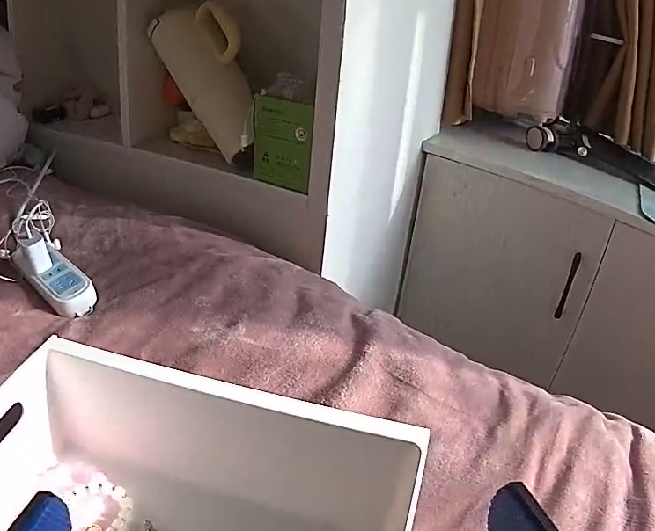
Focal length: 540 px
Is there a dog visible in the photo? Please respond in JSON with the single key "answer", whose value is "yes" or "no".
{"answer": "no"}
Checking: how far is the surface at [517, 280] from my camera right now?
94.8 centimetres.
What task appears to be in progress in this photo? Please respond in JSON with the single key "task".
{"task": "picking up or placing small items in an open container on a bed"}
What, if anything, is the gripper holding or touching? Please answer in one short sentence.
The gripper does not appear to be holding anything.
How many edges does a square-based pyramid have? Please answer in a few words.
Eight edges.
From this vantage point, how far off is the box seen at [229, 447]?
35.7 centimetres.
